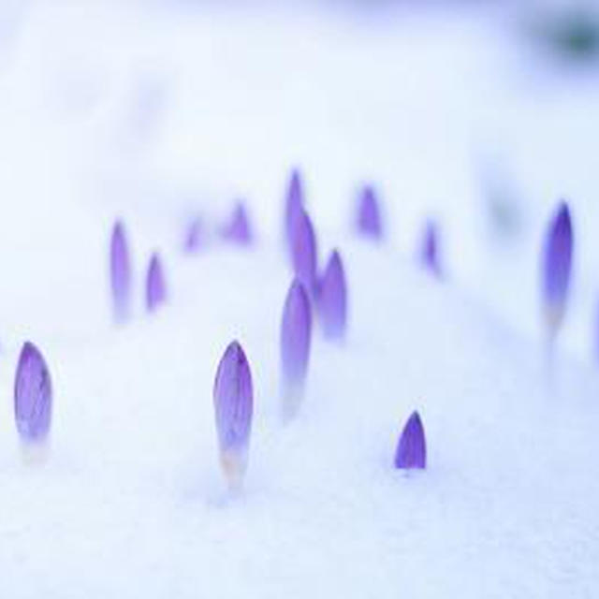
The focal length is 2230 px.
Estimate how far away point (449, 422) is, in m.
0.813
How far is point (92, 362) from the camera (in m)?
0.823
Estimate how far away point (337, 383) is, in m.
0.823
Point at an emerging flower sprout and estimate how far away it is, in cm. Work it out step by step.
Position in the image: (234, 412)
Edge pixels: (234, 341), (234, 489)
Size in pixels = 489 - 341 = 148 px
Physical size ~ 4.8 cm
Distance from the camera = focal length * physical size / size in pixels = 2230 * 4.8 / 148 = 72.3 cm
